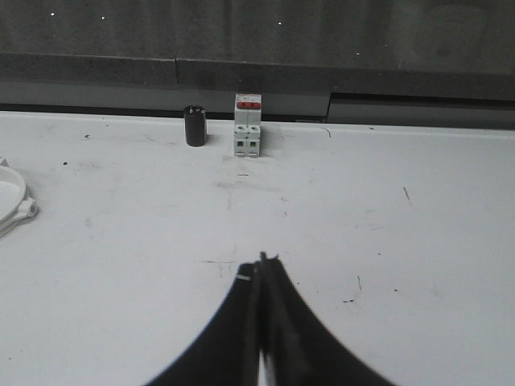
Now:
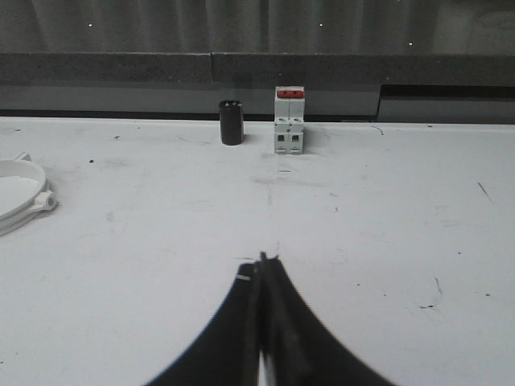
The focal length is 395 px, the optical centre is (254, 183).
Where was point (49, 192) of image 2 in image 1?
[30, 200]
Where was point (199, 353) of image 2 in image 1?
on the gripper
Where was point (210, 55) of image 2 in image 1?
[174, 61]
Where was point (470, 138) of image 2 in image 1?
[404, 141]
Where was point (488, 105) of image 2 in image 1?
[422, 110]
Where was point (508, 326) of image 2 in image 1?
[407, 316]
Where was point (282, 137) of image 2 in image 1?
[241, 143]
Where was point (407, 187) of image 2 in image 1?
[345, 192]
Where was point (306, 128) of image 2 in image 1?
[264, 129]
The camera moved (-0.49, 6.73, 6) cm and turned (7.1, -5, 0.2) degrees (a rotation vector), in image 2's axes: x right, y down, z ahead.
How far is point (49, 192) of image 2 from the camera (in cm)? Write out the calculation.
Same point in image 1: (30, 200)
Lens distortion: small
Without the rotation = (30, 200) rotated by (-7.1, 5, -0.2) degrees = (71, 248)
Shift in y = 248 - 192 = 56 px
Pixels from centre = 248 - 183 = 65 px
Depth = (focal length × move down - pixels from centre × move ahead) / shift = (395 × 6.73 - 65 × 6) / 56 = (2658.35 - 390) / 56 = 2268.35 / 56 = 40.5 cm
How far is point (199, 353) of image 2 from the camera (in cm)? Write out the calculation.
Same point in image 1: it moves with the camera, so can't triangulate
Estimated depth ≈ 7.0 cm
